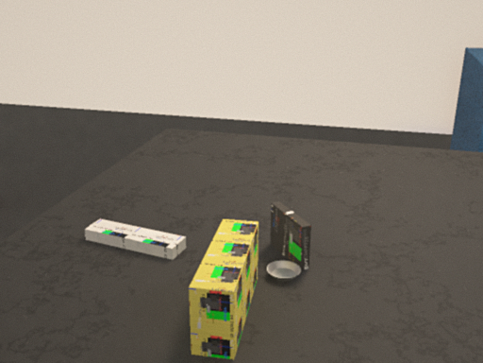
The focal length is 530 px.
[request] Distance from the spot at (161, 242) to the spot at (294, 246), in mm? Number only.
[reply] 267
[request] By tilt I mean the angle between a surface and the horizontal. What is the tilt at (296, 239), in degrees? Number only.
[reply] 90
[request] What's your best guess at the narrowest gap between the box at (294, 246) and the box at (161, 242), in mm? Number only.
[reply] 176
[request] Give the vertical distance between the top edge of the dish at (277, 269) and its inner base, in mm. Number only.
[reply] 11
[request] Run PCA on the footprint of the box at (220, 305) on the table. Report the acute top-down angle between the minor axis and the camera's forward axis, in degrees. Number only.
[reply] 80
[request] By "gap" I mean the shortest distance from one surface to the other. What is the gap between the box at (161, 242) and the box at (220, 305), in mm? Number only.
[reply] 117
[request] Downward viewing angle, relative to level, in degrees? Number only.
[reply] 21
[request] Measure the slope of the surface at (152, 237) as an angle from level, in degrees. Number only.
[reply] 0
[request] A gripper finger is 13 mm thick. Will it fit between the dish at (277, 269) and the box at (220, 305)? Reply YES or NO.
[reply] YES
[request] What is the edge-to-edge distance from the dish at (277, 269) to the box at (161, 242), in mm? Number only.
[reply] 189
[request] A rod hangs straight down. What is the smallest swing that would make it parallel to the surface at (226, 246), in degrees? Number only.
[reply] 90
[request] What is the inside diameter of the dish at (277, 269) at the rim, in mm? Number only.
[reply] 61
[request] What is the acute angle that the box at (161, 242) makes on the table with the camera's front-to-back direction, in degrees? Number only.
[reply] 67
